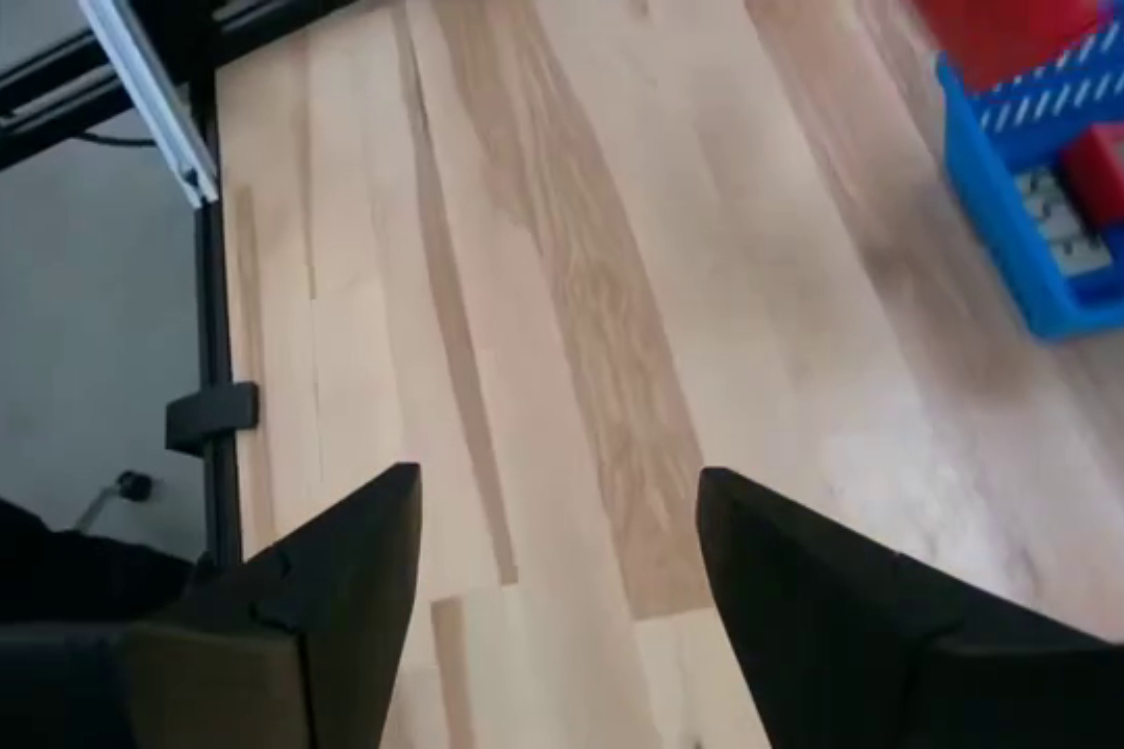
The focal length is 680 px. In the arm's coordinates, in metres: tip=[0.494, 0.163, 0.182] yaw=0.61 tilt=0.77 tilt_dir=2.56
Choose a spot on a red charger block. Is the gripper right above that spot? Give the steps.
Red charger block: pixel (1114, 155)
Going straight down, the gripper lands at: (678, 570)
Error right in the picture: about 0.167 m
Error up in the picture: about 0.139 m
Picture right, in the arm's axes = (cos(yaw), sin(yaw)) = (cos(0.61), sin(0.61)) = (0.820, 0.573)
Picture up, in the arm's axes = (-sin(yaw), cos(yaw)) = (-0.573, 0.820)
Move = error right * picture right + error up * picture up = 0.167 * (0.820, 0.573) + 0.139 * (-0.573, 0.820) = (0.057, 0.210) m
Goal = tip + move = (0.494, 0.163) + (0.057, 0.210) = (0.551, 0.373) m
Distance to move = sqrt(0.057^2 + 0.210^2) = 0.218 m
Lined up (within 0.02 m)? 0.218 >= 0.02, so no
